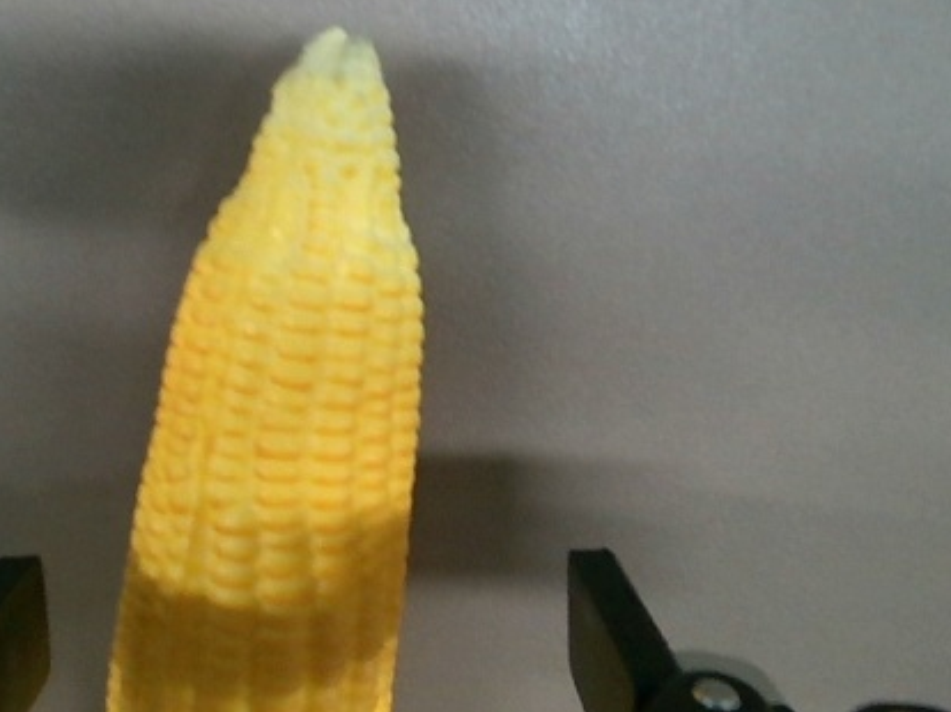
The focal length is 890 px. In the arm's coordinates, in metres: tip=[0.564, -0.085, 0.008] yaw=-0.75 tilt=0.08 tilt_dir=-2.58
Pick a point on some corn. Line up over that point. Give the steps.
Corn: at (267, 547)
Spot straight below the gripper: (310, 563)
Error right in the picture ≈ -0.003 m
Error up in the picture ≈ 0.022 m
Picture right, in the arm's axes = (cos(yaw), sin(yaw)) = (cos(-0.75), sin(-0.75)) = (0.732, -0.682)
Picture up, in the arm's axes = (-sin(yaw), cos(yaw)) = (0.682, 0.732)
Move = error right · picture right + error up · picture up = -0.003 · (0.732, -0.682) + 0.022 · (0.682, 0.732) = (0.013, 0.018) m
New position = tip + move = (0.564, -0.085) + (0.013, 0.018) = (0.577, -0.067) m
Length of the move = √(0.013² + 0.018²) = 0.022 m
Lined up before moving (within 0.02 m)? 0.022 ≥ 0.02, so no
